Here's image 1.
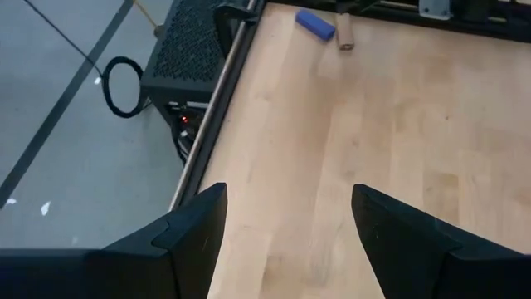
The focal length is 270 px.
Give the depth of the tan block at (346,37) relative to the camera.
Around 46.8 centimeters
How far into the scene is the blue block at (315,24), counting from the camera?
Around 47.9 centimeters
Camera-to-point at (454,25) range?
Around 47.9 centimeters
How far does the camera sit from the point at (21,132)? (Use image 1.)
Around 139.4 centimeters
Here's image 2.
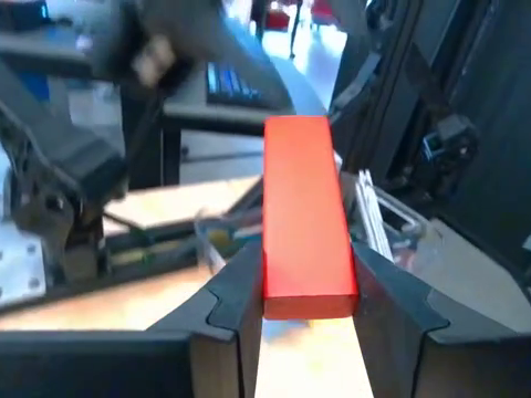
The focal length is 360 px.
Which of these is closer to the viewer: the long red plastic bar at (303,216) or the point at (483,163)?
The long red plastic bar at (303,216)
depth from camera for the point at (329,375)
Around 35.4 centimeters
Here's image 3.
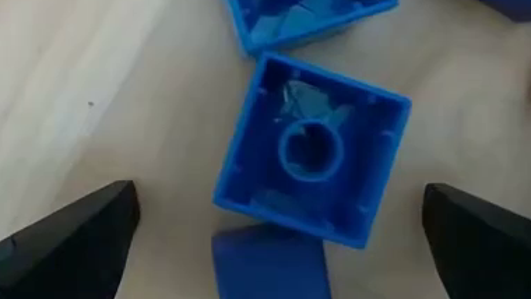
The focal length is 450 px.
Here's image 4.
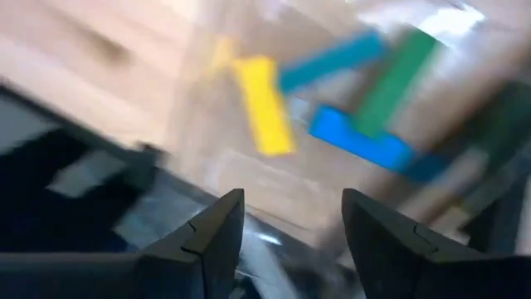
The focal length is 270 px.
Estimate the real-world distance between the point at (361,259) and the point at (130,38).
Around 22.2 centimeters
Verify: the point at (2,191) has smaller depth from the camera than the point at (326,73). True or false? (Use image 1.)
False
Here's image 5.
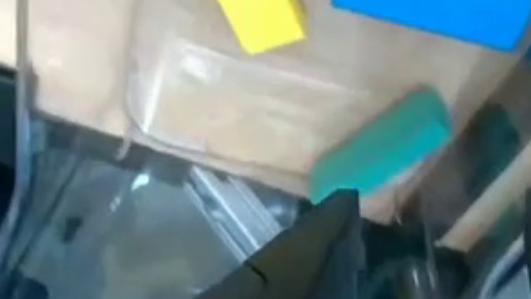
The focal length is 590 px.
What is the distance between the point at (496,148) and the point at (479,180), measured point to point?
Around 2.0 centimeters
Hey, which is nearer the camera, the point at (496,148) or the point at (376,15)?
The point at (376,15)
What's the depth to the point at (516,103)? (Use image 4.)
Around 17.9 centimeters
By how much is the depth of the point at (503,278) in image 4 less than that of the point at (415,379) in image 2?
2.4 centimeters
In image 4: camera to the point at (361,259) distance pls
Around 8.6 centimeters
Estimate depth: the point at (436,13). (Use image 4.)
Around 17.6 centimeters
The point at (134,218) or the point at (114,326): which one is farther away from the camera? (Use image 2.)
The point at (134,218)
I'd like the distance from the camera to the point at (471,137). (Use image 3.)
Around 11.6 centimeters
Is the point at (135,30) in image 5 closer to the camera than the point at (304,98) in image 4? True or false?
False
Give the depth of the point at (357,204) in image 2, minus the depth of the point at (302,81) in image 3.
43.1 centimeters
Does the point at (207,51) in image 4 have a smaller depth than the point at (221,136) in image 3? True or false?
False
